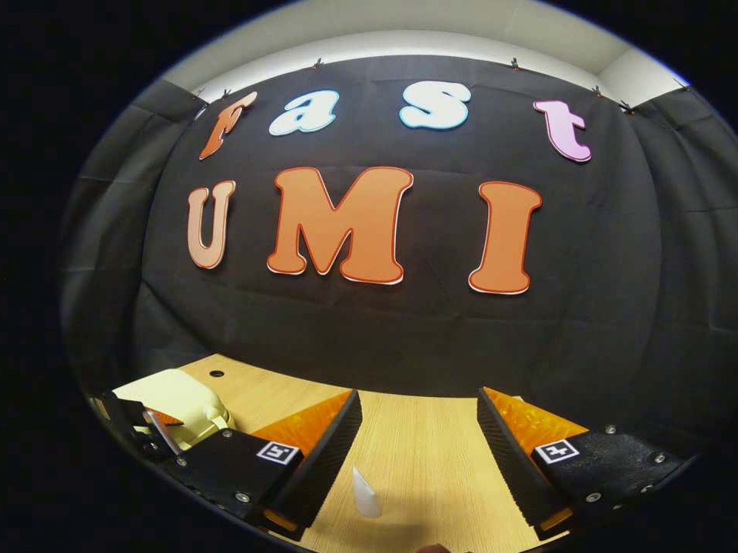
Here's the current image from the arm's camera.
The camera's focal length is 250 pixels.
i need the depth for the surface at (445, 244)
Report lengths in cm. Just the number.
53.3
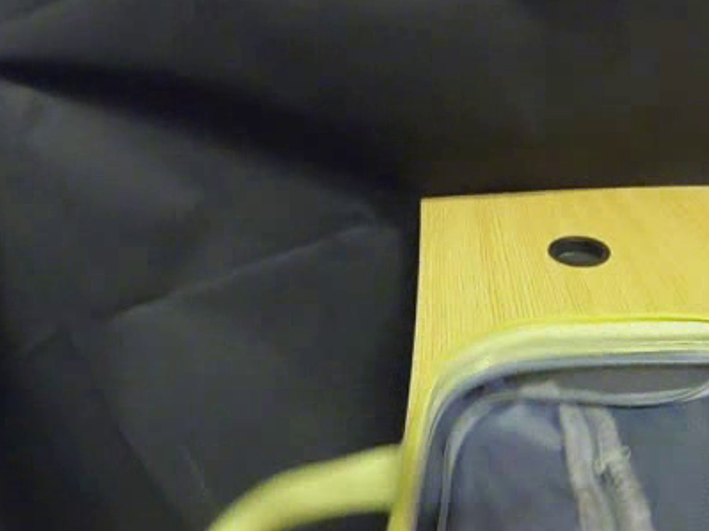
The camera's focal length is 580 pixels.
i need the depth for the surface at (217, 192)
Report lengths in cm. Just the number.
58.6
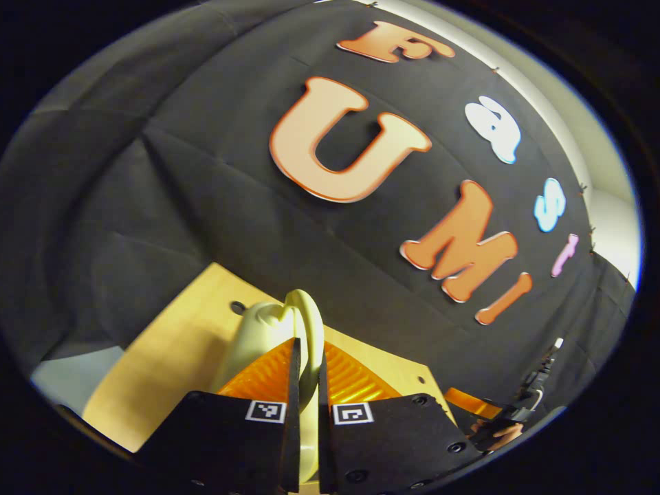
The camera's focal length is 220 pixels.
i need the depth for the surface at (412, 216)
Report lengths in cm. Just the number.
52.5
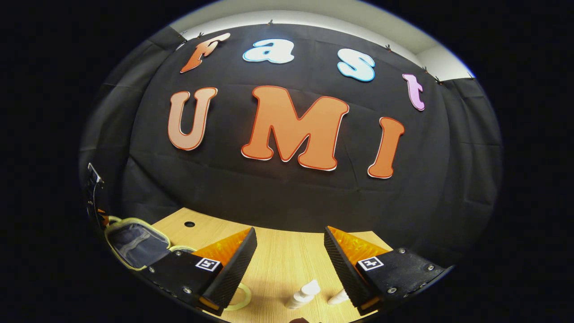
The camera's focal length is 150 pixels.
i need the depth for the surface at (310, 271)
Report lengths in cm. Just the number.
37.1
